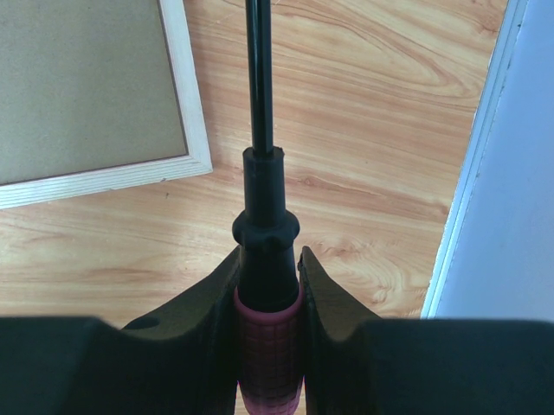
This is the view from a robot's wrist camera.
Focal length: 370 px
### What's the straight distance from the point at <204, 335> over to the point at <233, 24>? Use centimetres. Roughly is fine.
Somewhere around 25 cm.

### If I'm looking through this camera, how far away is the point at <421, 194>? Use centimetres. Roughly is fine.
That's 33 cm.

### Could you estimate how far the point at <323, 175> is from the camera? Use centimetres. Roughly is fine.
About 31 cm from the camera.

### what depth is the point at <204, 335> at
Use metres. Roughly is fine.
0.07 m from the camera.

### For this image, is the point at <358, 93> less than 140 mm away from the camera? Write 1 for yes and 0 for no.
0

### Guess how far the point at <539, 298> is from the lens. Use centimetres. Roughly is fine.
The depth is 31 cm.

